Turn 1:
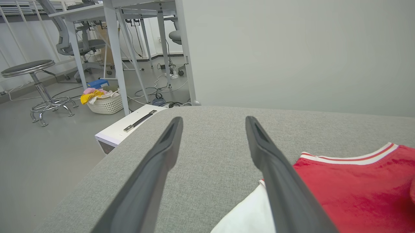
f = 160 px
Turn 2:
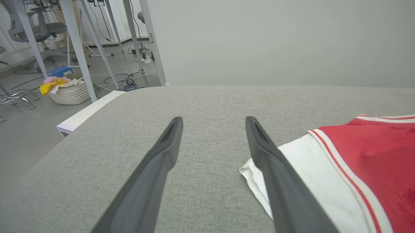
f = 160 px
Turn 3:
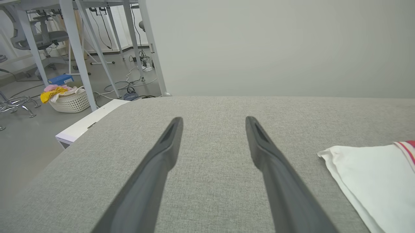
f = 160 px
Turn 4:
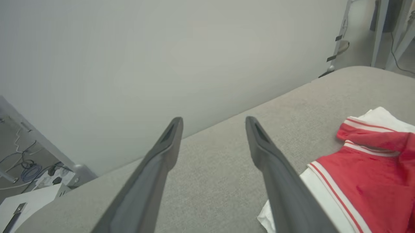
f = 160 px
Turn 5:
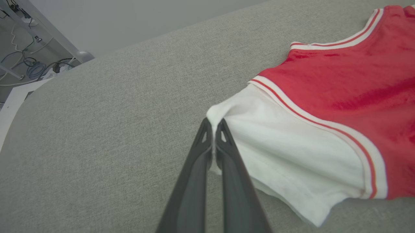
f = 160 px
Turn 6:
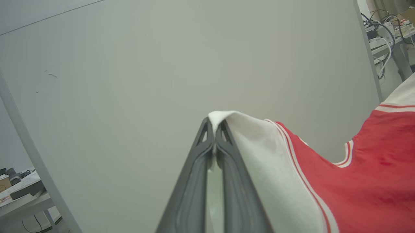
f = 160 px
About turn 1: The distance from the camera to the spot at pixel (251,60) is 589 millimeters.
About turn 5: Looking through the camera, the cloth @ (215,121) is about 97 millimeters away.
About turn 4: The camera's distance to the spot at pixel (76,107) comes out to 446 millimeters.
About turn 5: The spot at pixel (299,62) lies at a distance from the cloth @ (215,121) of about 146 millimeters.
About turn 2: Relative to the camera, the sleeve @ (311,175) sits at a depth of 183 millimeters.
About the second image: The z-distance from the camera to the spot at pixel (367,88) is 348 millimeters.
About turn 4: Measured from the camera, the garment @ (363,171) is 237 millimeters away.
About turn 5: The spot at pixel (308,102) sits 152 millimeters from the camera.
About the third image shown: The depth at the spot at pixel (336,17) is 453 millimeters.
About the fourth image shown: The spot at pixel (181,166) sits 318 millimeters from the camera.
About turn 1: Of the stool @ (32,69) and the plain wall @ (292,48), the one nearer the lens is the plain wall.
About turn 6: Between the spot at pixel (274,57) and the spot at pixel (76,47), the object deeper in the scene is the spot at pixel (274,57).
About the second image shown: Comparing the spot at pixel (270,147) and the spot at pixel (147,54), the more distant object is the spot at pixel (147,54).
